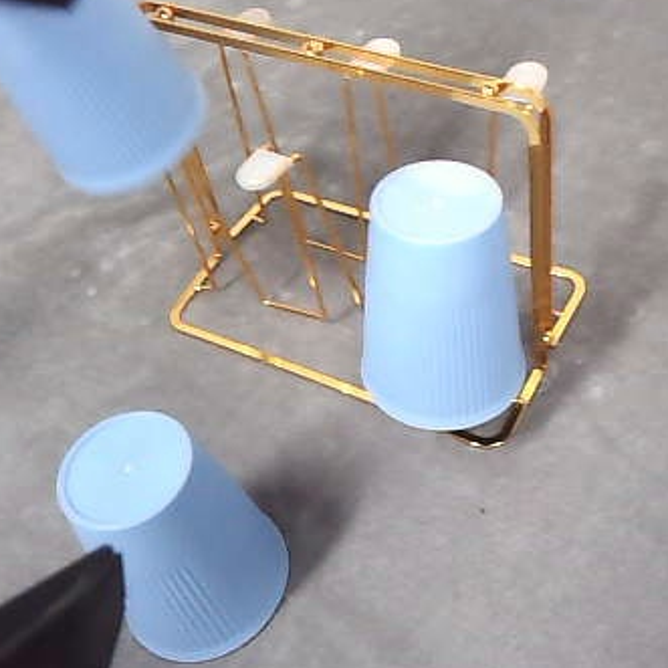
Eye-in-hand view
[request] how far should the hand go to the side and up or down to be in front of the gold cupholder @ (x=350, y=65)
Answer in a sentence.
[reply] In the plane normal to the approach direction, the tool must move to align with the gold cupholder @ (x=350, y=65) by 24 mm to the left and 45 mm up.
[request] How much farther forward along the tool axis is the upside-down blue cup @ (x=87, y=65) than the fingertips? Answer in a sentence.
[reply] Ignoring sideways offset, the upside-down blue cup @ (x=87, y=65) is ahead of the fingertips along the tool axis by 278 mm.
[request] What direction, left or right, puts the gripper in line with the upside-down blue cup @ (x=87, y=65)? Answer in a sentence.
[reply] The upside-down blue cup @ (x=87, y=65) is positioned to the gripper's left.
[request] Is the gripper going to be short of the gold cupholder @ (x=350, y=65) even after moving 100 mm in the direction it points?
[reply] Yes
